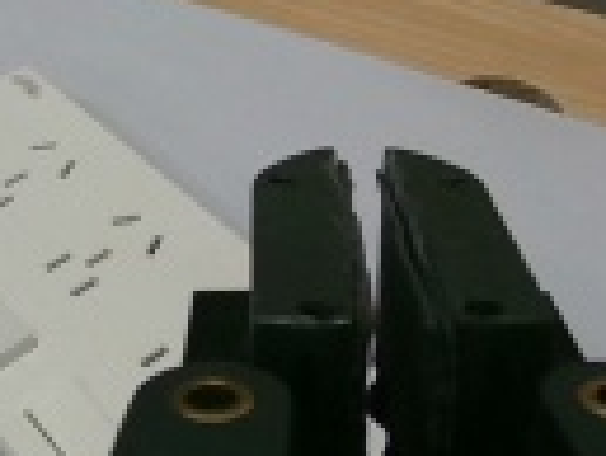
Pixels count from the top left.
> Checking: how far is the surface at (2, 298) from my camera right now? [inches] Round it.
11in
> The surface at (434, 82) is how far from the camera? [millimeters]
377mm
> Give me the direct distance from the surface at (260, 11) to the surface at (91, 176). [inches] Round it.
7in
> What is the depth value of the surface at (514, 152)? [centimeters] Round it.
35cm
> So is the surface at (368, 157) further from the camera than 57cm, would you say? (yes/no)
no
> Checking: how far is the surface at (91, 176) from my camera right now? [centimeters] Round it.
30cm
